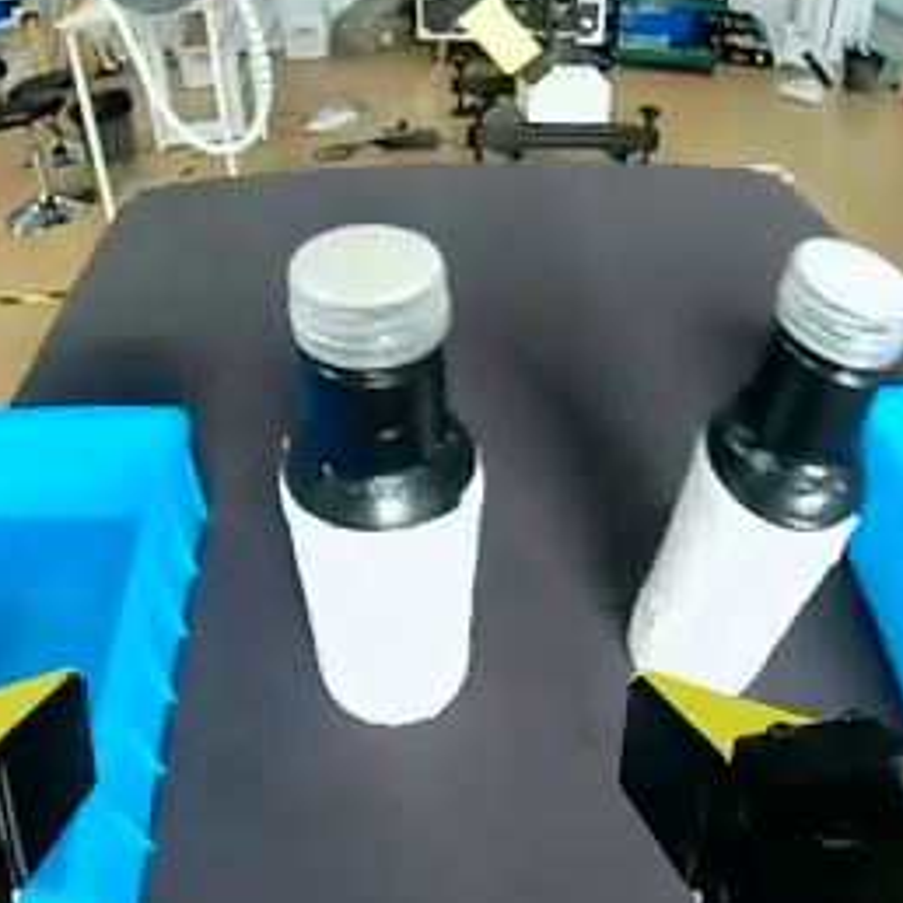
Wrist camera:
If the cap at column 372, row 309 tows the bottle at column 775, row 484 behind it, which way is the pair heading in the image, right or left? left
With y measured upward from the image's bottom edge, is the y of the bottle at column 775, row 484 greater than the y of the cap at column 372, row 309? no
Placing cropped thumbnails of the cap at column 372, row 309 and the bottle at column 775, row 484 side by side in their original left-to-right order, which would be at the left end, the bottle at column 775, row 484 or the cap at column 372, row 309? the cap
